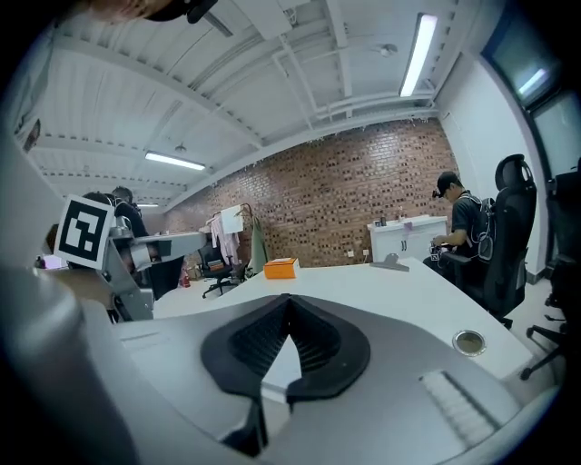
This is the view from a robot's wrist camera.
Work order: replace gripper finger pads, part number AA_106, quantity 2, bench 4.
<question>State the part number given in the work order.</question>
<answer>AA_106</answer>
<question>What's the camera's distance to the spot at column 390, row 264? Use metres.</question>
<answer>0.47</answer>
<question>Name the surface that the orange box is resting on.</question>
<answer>The white table</answer>
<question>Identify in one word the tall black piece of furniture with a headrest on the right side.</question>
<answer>Chair</answer>
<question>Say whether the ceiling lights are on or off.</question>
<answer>The ceiling lights are on.</answer>
